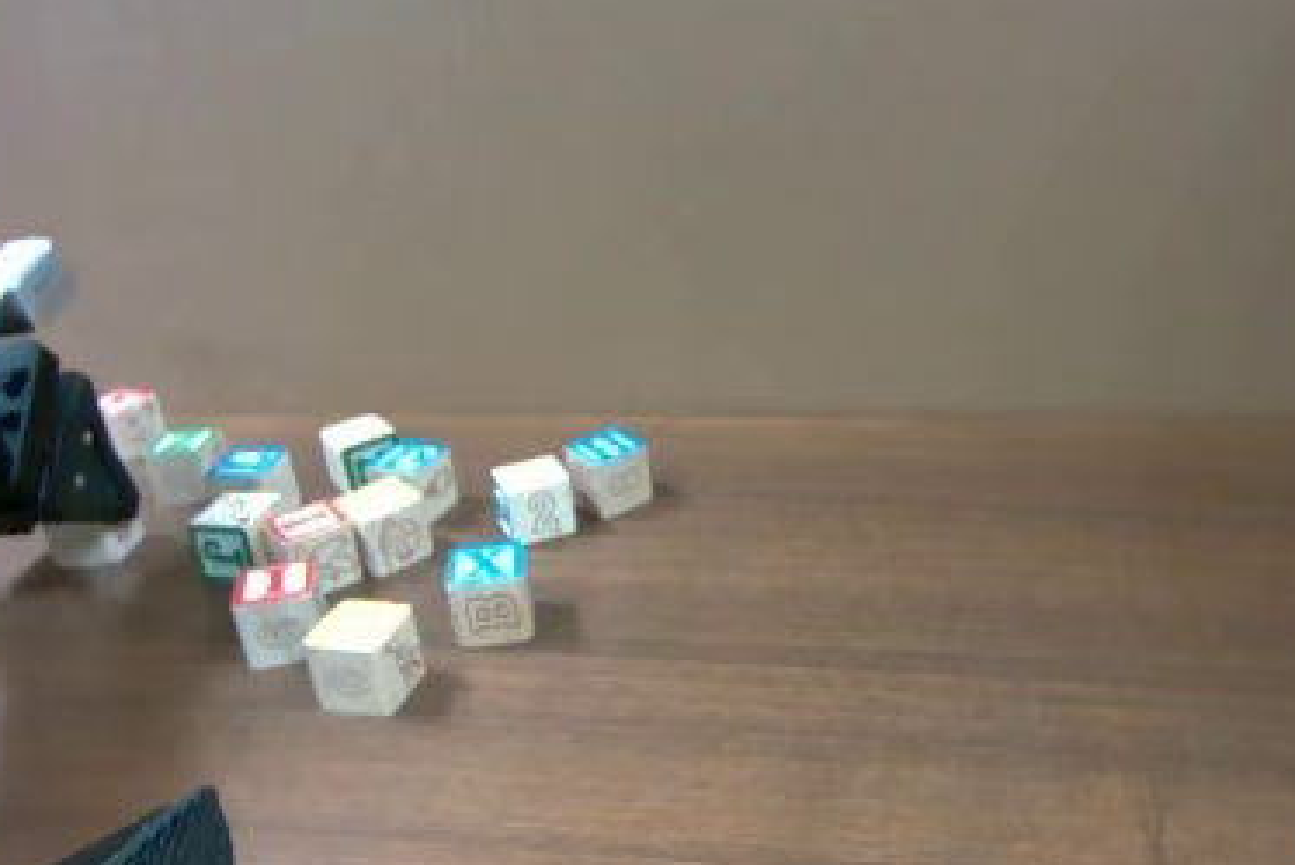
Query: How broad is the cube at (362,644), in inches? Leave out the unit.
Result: 1.5
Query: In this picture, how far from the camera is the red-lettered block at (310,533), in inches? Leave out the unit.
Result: 18.7
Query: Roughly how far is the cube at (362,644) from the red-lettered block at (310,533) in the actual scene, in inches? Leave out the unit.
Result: 3.8
